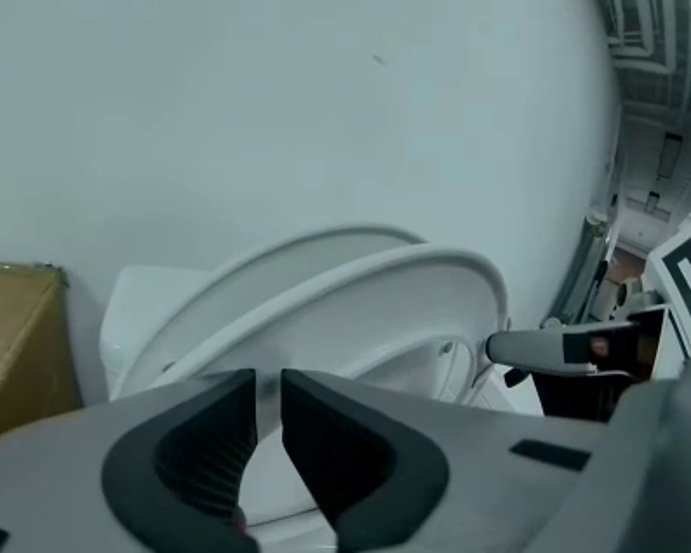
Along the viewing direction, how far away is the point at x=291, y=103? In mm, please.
296
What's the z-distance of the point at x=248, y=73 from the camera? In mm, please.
247
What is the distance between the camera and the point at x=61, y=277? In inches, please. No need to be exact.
8
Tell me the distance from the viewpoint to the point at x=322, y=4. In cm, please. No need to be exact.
25
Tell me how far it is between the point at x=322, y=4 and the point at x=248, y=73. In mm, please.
155
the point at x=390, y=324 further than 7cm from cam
Yes.
